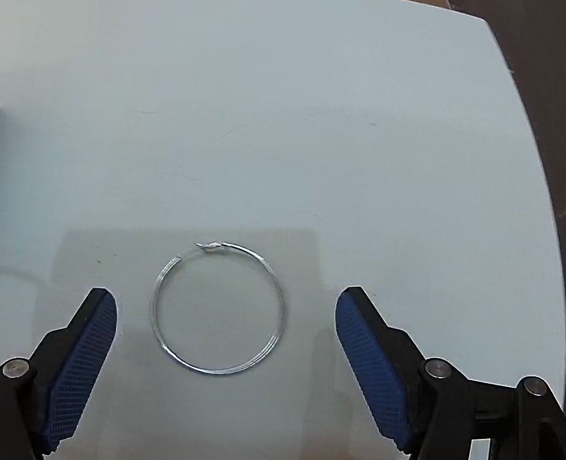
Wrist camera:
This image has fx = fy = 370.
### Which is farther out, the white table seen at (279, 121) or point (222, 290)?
the white table seen at (279, 121)

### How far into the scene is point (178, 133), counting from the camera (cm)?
16.4 centimeters

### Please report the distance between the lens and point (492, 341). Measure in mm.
135 millimeters

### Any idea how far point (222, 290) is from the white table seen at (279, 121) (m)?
0.083 meters

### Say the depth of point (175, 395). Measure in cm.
12.2 centimeters

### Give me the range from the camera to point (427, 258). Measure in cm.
14.8 centimeters

